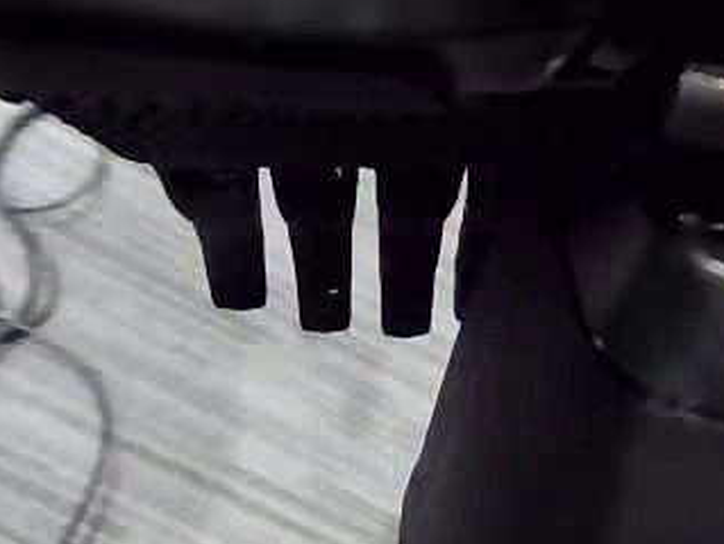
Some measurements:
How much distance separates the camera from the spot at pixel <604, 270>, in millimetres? 60 millimetres
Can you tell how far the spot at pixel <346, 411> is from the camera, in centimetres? 68.6 centimetres
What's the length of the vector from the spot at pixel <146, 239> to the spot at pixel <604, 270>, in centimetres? 73.9 centimetres
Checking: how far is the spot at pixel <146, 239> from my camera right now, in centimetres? 75.6 centimetres
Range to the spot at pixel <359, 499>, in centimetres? 63.9 centimetres
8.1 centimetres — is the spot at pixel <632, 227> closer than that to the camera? Yes
